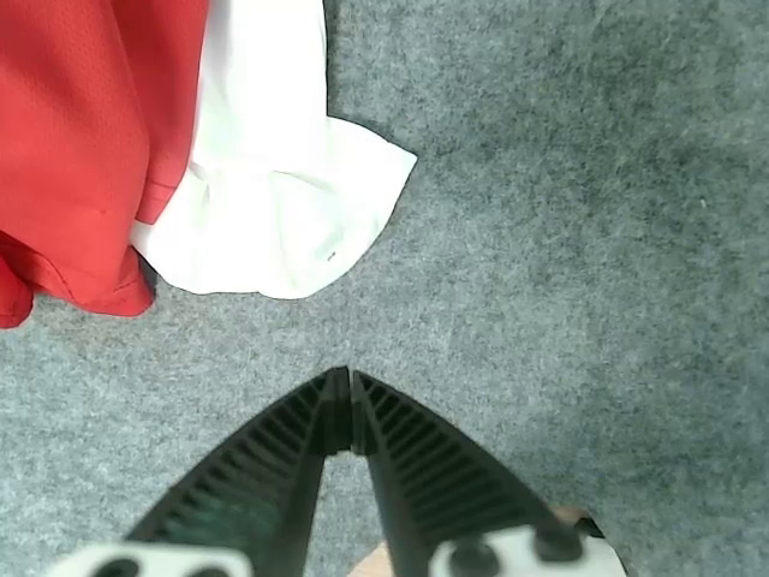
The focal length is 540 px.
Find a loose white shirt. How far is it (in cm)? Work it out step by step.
Location: (270, 180)
Edges: (239, 292), (326, 45)
Span in pixels = √((326 − 239)² + (292 − 45)²) = 262 px
Physical span ≈ 9.7 cm
Distance from the camera = focal length × physical span / span in pixels = 540 × 9.7 / 262 = 20.0 cm
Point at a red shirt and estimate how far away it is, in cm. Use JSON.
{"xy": [84, 134], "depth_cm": 15.2}
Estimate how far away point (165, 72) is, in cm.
17.3
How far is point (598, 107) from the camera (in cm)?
20.6
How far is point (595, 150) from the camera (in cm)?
20.9
